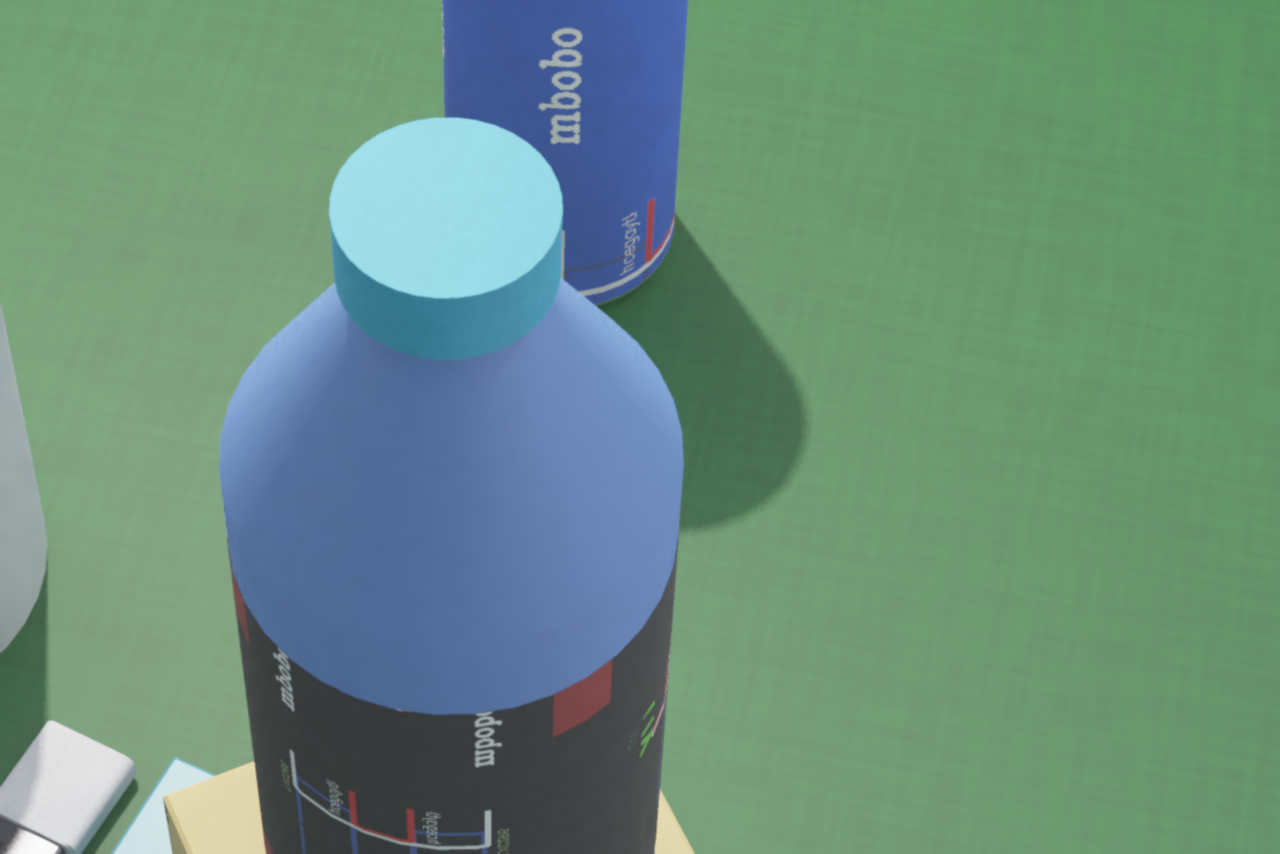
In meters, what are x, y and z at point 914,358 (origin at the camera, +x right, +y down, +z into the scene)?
(0.063, -0.016, 0.771)

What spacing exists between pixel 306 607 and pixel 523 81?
26.7cm

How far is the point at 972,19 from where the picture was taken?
83.3 cm

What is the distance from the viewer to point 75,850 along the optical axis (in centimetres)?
68.4

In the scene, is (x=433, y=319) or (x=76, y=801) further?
(x=76, y=801)

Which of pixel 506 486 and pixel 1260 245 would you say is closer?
pixel 506 486

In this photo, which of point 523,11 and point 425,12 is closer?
point 523,11

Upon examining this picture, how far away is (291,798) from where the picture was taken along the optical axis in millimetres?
514

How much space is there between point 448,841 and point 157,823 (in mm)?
179

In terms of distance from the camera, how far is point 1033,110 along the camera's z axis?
81.6 centimetres

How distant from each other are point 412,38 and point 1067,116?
0.528 feet

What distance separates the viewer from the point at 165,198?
791 mm

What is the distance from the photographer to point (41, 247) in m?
0.781

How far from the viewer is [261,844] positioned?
579mm

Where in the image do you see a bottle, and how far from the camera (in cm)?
(453, 527), 45.0 cm

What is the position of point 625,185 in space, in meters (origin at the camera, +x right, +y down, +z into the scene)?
(-0.003, -0.053, 0.740)

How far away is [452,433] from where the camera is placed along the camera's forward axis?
44.4 cm

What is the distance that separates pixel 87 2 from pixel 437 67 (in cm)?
8.9
